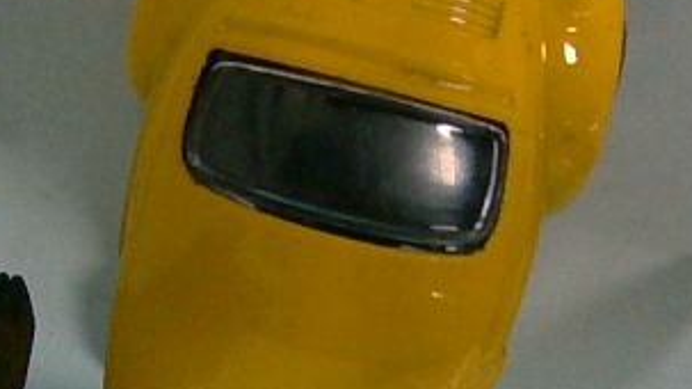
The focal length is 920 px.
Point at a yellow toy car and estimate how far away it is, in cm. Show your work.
Pixel: (336, 216)
Opposite edges: (142, 134), (540, 219)
Apparent span = √((540 − 142)² + (219 − 134)²) = 407 px
True span ≈ 3.5 cm
Distance = focal length × true span / apparent span = 920 × 3.5 / 407 = 7.9 cm
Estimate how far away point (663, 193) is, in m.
0.105
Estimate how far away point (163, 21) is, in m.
0.085
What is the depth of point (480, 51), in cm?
7.5
